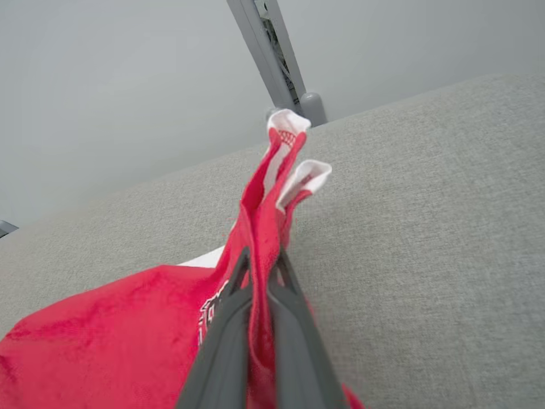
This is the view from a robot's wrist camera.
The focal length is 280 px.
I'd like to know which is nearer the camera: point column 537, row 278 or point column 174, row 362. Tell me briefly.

That's point column 537, row 278.

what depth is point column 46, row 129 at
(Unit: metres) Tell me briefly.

That's 0.577 meters.

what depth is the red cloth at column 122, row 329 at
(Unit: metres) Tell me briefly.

Looks like 0.185 meters.

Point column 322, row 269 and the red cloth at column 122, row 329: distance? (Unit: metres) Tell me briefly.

I'd say 0.146 meters.

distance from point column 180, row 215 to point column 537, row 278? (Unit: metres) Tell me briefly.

About 0.269 meters.

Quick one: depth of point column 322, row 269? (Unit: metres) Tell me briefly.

Depth: 0.184 meters.

